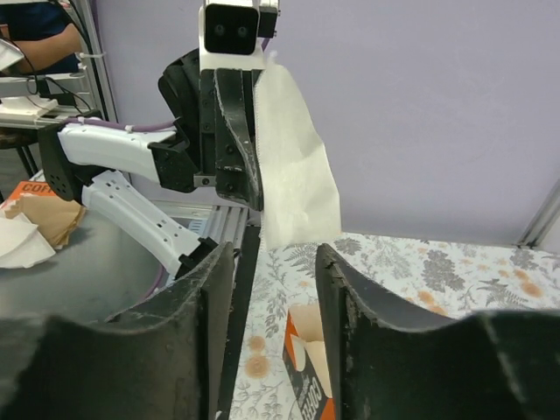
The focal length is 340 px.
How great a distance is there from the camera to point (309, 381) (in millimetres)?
445

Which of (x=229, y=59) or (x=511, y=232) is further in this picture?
(x=511, y=232)

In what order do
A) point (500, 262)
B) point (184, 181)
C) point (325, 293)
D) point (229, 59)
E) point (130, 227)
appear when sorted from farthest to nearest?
point (500, 262) → point (130, 227) → point (184, 181) → point (229, 59) → point (325, 293)

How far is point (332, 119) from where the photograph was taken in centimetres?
71.8

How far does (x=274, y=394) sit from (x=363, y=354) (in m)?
0.514

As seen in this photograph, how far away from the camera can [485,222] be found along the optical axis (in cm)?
86.0

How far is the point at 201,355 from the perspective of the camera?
0.259 ft

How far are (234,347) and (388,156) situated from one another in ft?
1.680

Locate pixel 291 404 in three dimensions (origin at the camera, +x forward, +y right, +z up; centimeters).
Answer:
(50.1, 2.0, -28.5)

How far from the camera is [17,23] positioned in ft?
4.401

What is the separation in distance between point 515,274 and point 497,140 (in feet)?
0.968

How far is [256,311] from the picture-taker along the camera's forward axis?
628 mm

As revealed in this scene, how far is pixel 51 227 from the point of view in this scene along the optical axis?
71.3cm

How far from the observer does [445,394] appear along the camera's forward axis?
0.131 ft

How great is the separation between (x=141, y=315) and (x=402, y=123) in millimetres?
732

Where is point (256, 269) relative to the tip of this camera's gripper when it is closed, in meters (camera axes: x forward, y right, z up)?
(0.562, -0.043, -0.102)

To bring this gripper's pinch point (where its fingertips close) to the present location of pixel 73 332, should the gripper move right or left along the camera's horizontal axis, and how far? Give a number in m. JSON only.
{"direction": "left", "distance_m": 0.020}

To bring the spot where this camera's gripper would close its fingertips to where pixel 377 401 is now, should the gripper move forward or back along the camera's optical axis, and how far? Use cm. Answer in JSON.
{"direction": "back", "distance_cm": 8.6}

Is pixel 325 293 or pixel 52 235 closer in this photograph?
pixel 325 293

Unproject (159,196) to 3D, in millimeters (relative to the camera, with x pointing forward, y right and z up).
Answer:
(869, -302, 38)

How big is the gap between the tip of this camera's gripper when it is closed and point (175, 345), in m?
0.091

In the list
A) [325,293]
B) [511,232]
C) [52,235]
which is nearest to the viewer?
[325,293]

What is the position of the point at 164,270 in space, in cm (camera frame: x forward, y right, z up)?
(68.7, -22.8, -12.0)

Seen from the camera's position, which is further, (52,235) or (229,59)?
(52,235)

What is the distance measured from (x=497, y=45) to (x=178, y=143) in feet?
1.972

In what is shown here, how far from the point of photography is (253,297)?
65.3 centimetres

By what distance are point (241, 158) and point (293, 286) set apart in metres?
0.463
